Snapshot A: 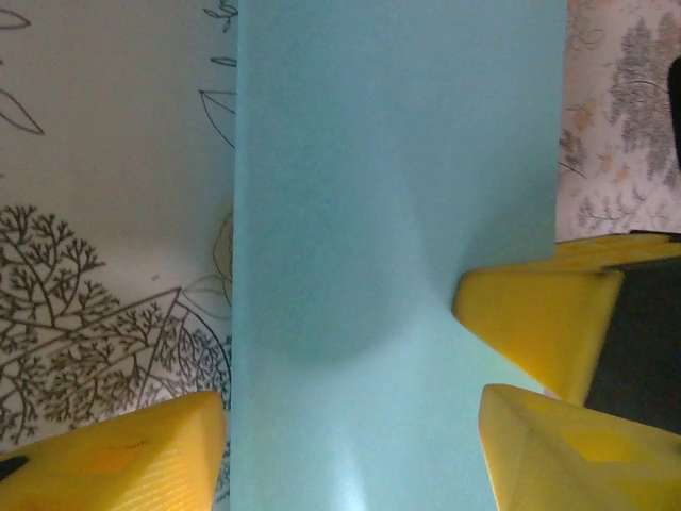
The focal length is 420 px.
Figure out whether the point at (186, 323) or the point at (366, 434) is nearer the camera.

The point at (186, 323)

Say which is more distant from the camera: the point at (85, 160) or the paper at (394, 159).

The paper at (394, 159)

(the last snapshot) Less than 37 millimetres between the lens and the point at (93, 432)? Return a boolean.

False

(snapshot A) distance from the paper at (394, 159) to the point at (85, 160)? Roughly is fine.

72 millimetres

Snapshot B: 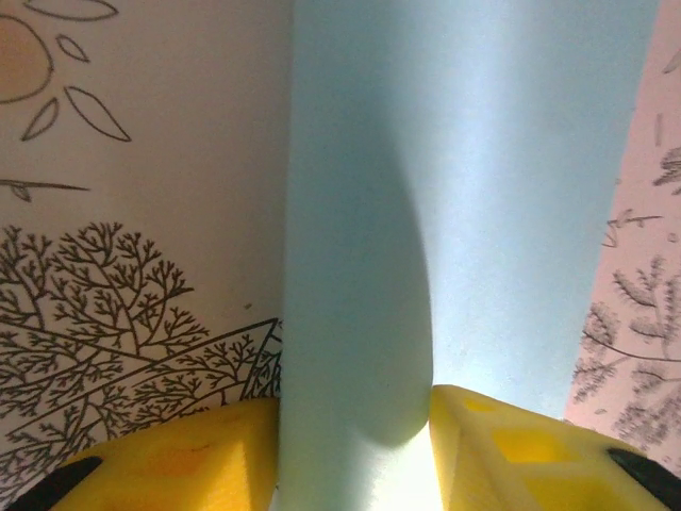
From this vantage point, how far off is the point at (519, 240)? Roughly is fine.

101 millimetres

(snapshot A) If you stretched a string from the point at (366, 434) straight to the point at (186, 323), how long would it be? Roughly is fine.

62 millimetres

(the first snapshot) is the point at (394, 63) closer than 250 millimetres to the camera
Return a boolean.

True

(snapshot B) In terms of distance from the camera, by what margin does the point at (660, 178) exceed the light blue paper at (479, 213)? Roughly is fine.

21 millimetres

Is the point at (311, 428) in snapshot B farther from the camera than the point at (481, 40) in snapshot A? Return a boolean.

False

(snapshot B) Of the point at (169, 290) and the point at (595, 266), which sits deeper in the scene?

The point at (595, 266)

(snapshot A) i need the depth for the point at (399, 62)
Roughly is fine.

109 millimetres

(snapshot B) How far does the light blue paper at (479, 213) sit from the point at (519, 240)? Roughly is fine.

15 millimetres

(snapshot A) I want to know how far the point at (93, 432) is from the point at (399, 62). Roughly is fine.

108 millimetres

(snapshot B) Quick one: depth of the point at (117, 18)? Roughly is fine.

61 millimetres

